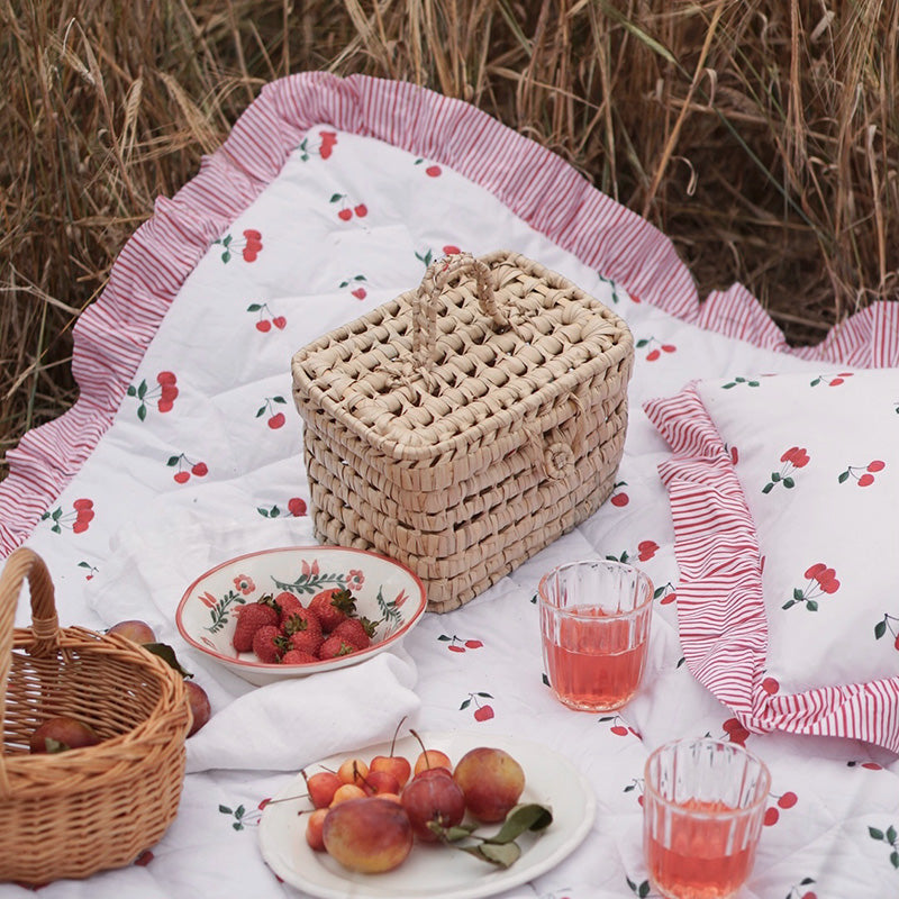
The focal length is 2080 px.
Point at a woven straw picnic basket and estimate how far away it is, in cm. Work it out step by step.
Position in the image: (464, 421)
Edges: (319, 539), (606, 307)
Size in pixels = √((606 - 319)² + (539 - 307)²) = 369 px
Actual size ≈ 26.9 cm
Depth = focal length × actual size / size in pixels = 2080 × 26.9 / 369 = 151.6 cm
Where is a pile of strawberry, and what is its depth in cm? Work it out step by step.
Position in the image: (302, 628)
Edges: (234, 632), (375, 624)
Size in pixels = √((375 - 234)² + (632 - 624)²) = 141 px
Actual size ≈ 9.8 cm
Depth = focal length × actual size / size in pixels = 2080 × 9.8 / 141 = 144.6 cm
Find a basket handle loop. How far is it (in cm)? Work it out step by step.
Position in the image: (435, 290)
Edges: (412, 356), (482, 262)
Size in pixels = √((482 - 412)² + (356 - 262)²) = 117 px
Actual size ≈ 8.4 cm
Depth = focal length × actual size / size in pixels = 2080 × 8.4 / 117 = 149.3 cm
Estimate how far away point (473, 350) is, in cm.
152.8
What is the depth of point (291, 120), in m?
1.836
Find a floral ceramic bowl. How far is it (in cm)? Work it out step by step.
Position in the image: (301, 580)
Edges: (175, 616), (423, 587)
Size in pixels = √((423 - 175)² + (616 - 587)²) = 250 px
Actual size ≈ 17.8 cm
Depth = focal length × actual size / size in pixels = 2080 × 17.8 / 250 = 148.1 cm
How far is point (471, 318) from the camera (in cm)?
155.7
